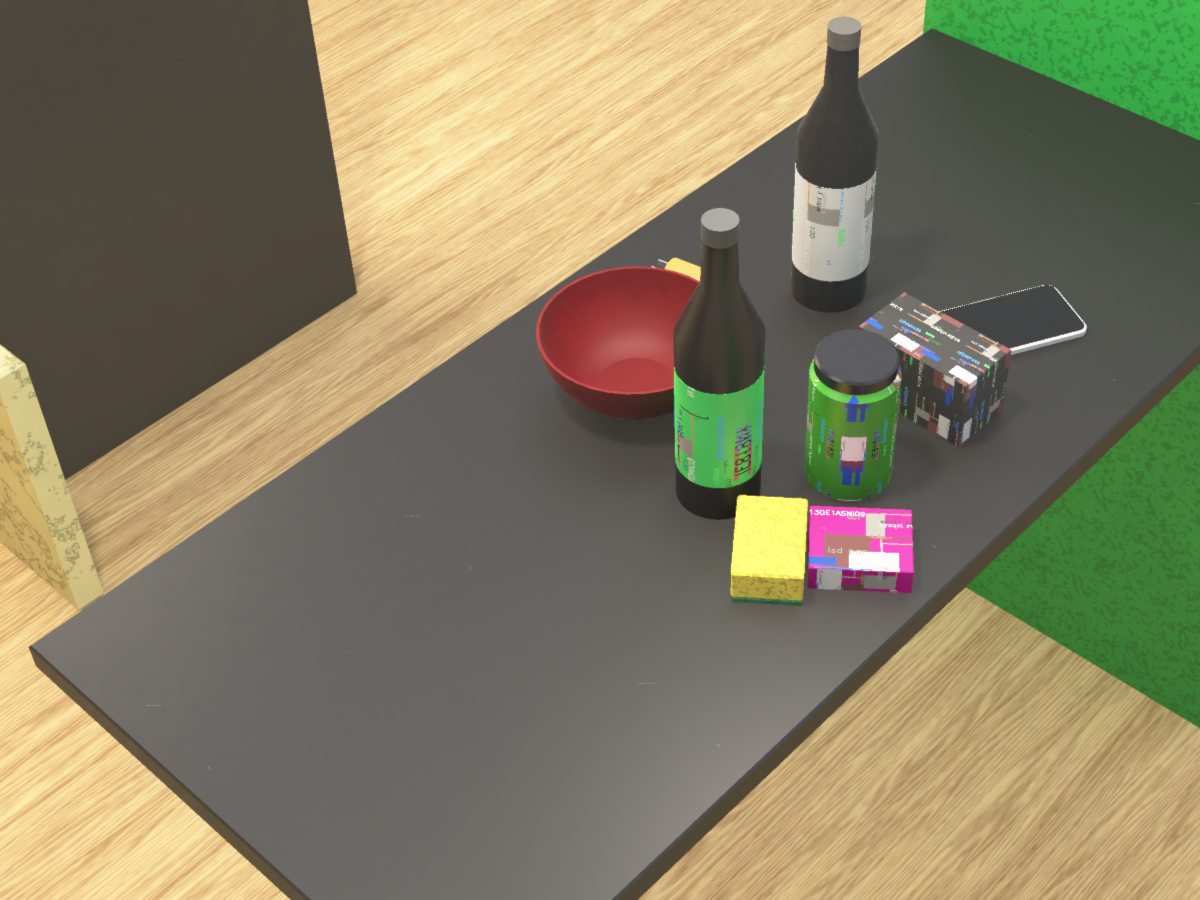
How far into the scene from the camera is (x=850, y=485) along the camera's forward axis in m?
1.616

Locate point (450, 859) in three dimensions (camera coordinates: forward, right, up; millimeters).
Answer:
(1386, -112, -308)

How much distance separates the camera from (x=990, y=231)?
6.254 feet

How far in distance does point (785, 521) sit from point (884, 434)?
0.115 meters

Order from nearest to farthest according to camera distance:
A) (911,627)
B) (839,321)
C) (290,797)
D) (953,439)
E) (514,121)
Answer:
(290,797) → (911,627) → (953,439) → (839,321) → (514,121)

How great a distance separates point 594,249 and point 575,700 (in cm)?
193.6

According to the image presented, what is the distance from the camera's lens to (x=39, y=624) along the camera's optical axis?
2745 mm

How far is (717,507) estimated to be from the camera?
1616 mm

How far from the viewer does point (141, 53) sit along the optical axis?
8.773 ft

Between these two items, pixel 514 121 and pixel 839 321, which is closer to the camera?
pixel 839 321

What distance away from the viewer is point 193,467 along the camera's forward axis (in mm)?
2974

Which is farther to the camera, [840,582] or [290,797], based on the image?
[840,582]

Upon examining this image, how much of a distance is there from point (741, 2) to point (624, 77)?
373mm

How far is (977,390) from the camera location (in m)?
1.648

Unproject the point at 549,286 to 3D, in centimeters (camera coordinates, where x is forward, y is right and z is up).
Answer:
(326.9, -9.0, 29.0)

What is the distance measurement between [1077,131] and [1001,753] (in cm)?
90.3

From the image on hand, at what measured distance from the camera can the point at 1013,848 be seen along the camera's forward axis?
240.1 cm
